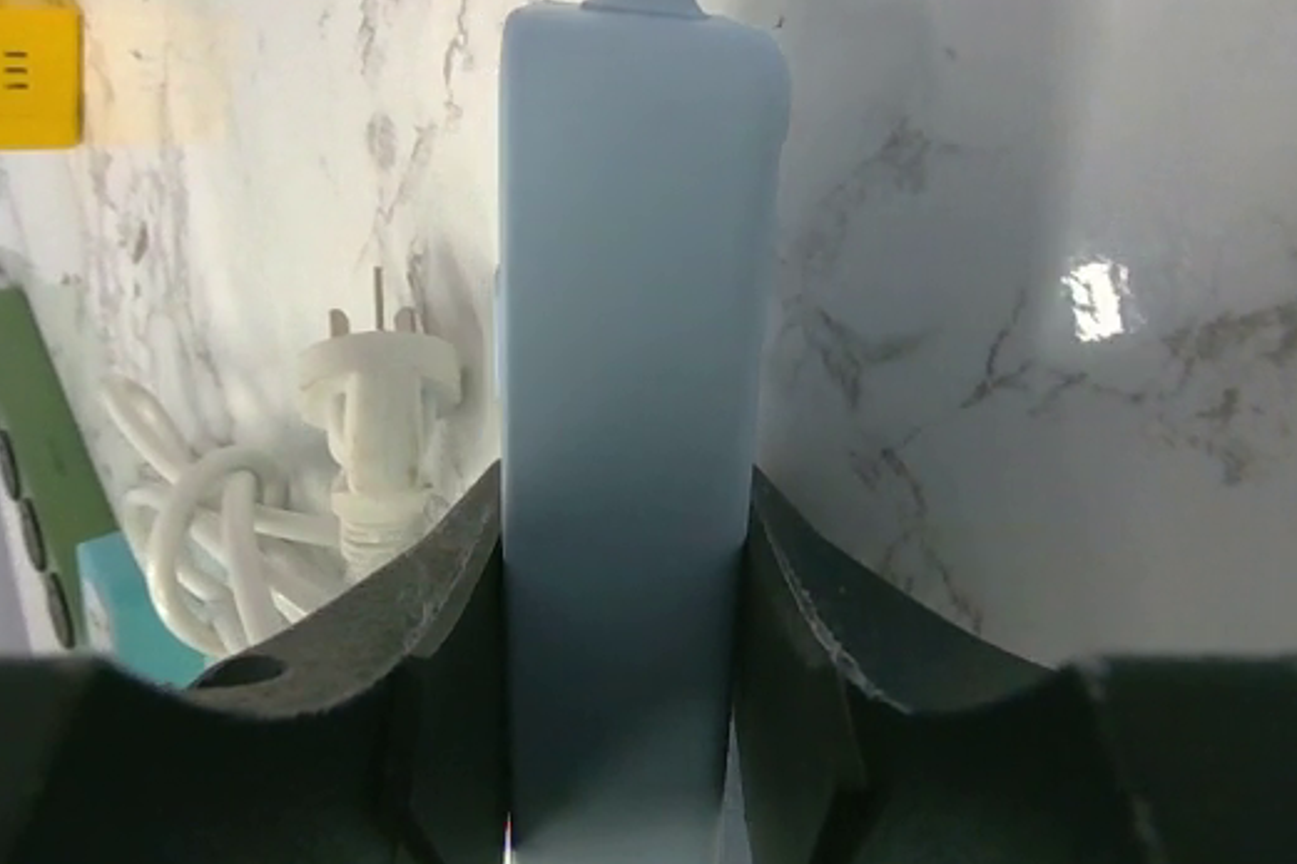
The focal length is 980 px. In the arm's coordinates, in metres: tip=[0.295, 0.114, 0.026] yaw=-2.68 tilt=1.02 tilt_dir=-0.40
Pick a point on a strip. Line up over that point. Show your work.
Strip: at (638, 245)
Where the gripper would land: (695, 461)
Gap right in the image ≈ 0.038 m, after correcting for the viewing angle (in raw pixels, the point is left of the landing spot)
Gap up in the image ≈ 0.038 m
Image right, in the arm's axes = (cos(yaw), sin(yaw)) = (cos(-2.68), sin(-2.68)) = (-0.895, -0.445)
Image up, in the arm's axes = (-sin(yaw), cos(yaw)) = (0.445, -0.895)
Move = gap right × image right + gap up × image up = 0.038 × (-0.895, -0.445) + 0.038 × (0.445, -0.895) = (-0.017, -0.051) m
Goal = tip + move = (0.295, 0.114) + (-0.017, -0.051) = (0.278, 0.063) m
Distance to move = √((-0.017)² + (-0.051)²) = 0.054 m
Lined up before moving (within 0.02 m)? 0.054 ≥ 0.02, so no
